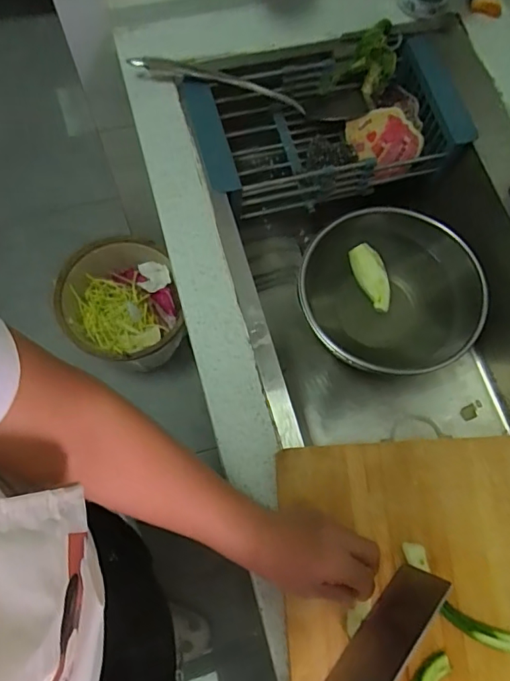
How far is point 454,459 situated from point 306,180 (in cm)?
40.9

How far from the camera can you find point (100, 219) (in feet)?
5.284

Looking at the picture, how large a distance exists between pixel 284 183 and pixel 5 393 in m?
0.528

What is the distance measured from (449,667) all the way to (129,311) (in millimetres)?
952

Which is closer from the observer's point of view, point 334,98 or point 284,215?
point 334,98

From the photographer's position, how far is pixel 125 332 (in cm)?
119.1

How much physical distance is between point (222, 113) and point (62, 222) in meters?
1.008

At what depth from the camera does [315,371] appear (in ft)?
2.547

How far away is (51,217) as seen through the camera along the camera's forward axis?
1.592m

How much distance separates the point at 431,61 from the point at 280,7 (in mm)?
241

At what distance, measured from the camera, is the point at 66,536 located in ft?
0.845

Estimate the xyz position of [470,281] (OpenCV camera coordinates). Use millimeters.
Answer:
(303, -83, 700)

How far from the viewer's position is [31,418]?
28.1 cm

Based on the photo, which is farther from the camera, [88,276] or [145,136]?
[88,276]

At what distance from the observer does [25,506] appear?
235 mm

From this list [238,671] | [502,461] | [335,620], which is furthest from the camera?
[238,671]

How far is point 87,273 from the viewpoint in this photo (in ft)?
3.917

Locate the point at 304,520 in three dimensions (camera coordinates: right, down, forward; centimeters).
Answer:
(4.6, 16.3, 45.2)

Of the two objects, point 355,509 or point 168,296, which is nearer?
point 355,509

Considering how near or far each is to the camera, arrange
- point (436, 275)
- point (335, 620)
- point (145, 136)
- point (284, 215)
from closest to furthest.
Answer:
point (335, 620) < point (145, 136) < point (436, 275) < point (284, 215)

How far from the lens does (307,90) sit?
0.777 m

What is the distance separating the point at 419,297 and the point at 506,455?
29.2 cm

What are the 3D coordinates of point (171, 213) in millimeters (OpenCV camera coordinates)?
(-102, -155, 607)
